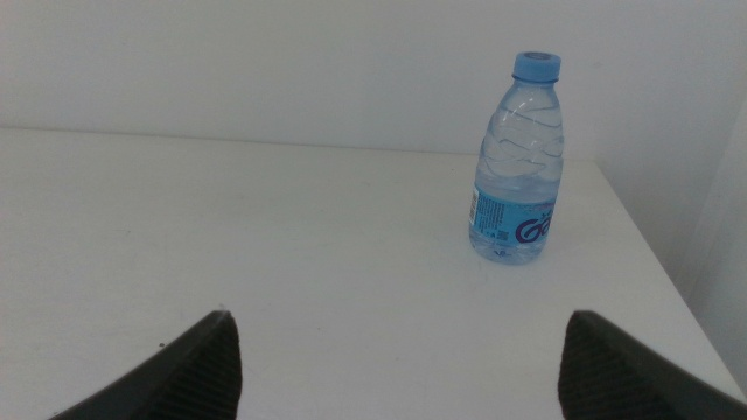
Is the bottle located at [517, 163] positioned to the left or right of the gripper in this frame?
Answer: right
